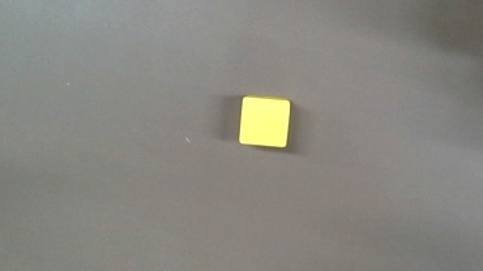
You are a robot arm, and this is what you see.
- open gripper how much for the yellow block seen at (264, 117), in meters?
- About 0.048 meters across.
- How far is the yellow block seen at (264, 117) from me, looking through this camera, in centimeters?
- 52.0 centimeters, roughly.
